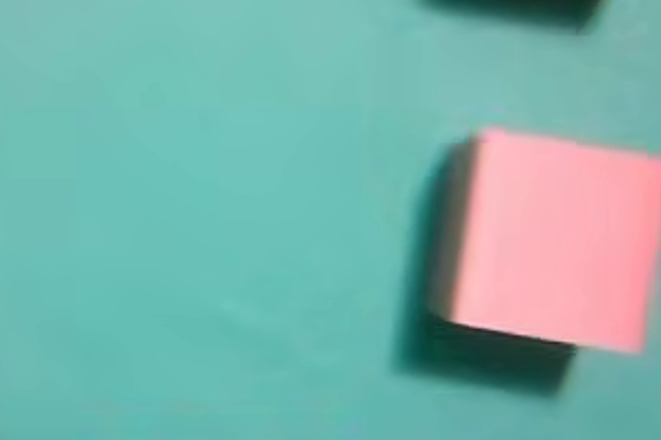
Query: What gripper opening do I need for the unmoved cubes? Tell me briefly.
Result: Approximately 3.6 cm.
Query: Quick one: depth of the unmoved cubes? Tell me briefly.
Result: 17.3 cm from the camera.
